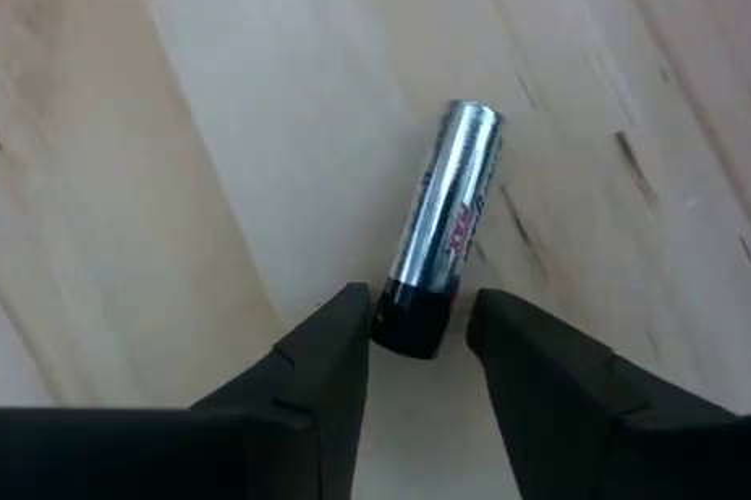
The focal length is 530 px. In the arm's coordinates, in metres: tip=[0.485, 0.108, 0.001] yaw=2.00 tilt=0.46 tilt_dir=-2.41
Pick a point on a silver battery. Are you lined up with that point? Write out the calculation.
Silver battery: pixel (441, 225)
Going straight down, the gripper lands at: (425, 306)
Offset right in the picture ≈ 0.004 m
Offset up in the picture ≈ 0.016 m
Picture right, in the arm's axes = (cos(yaw), sin(yaw)) = (cos(2.00), sin(2.00)) = (-0.416, 0.909)
Picture up, in the arm's axes = (-sin(yaw), cos(yaw)) = (-0.909, -0.416)
Move = offset right · picture right + offset up · picture up = 0.004 · (-0.416, 0.909) + 0.016 · (-0.909, -0.416) = (-0.016, -0.003) m
New position = tip + move = (0.485, 0.108) + (-0.016, -0.003) = (0.469, 0.105) m
Distance to move = √((-0.016)² + (-0.003)²) = 0.016 m
Lined up (within 0.02 m)? 0.016 < 0.02, so yes
